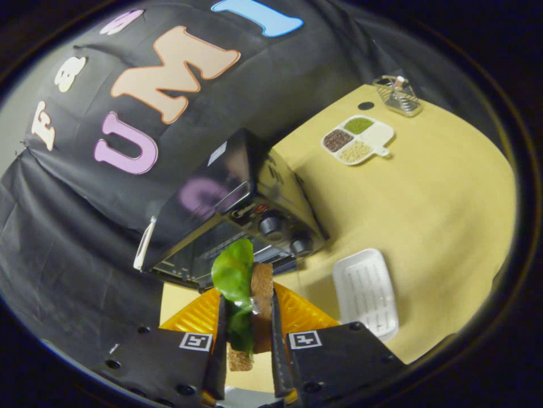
(1) Please report the distance between the lens and the point at x=219, y=191. Give it in mm.
Solution: roughly 236mm
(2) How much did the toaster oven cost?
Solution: Can't tell the toaster oven's price from a photo.
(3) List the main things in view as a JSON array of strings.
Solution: ["toaster oven", "sandwich with green leaf", "gripper", "white slotted tray", "divided white dish", "wire basket", "yellow table", "black cloth backdrop", "colored letters"]
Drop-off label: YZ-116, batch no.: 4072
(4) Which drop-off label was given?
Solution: The drop-off label is YZ-116.
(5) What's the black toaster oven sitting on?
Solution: On the yellow table
(6) What's the length of the vector from the point at x=301, y=124 to the food at pixel x=251, y=294? Give it in mm.
Solution: roughly 645mm
(7) what depth is the point at x=366, y=277 at
Give it in mm.
Solution: roughly 236mm
(8) Please tell me the depth of the point at x=284, y=96 as seen from the camera. Give it in mm.
Solution: roughly 508mm
